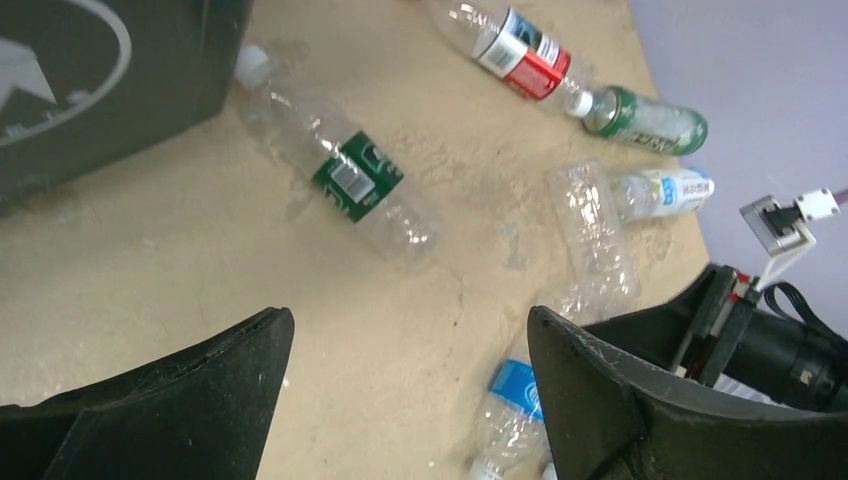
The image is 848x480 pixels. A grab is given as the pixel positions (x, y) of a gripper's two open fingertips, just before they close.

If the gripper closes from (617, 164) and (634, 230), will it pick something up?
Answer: Yes

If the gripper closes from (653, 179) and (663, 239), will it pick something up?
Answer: No

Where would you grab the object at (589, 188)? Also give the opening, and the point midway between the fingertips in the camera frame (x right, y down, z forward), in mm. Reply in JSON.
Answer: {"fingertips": [[628, 167], [636, 229]], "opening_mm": 79, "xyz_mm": [257, -59, 543]}

